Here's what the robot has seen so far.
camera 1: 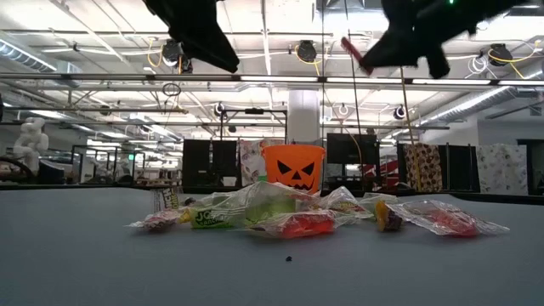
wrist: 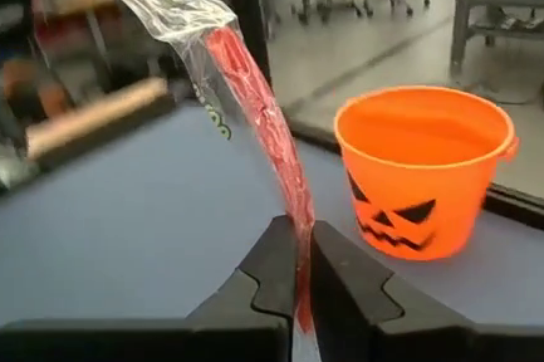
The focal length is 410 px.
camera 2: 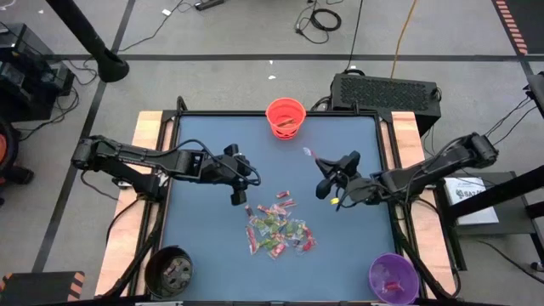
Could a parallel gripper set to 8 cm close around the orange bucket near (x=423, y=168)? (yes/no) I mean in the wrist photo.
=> No
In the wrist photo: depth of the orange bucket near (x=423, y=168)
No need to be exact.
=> Approximately 31 cm
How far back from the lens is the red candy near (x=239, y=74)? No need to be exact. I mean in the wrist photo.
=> Approximately 11 cm
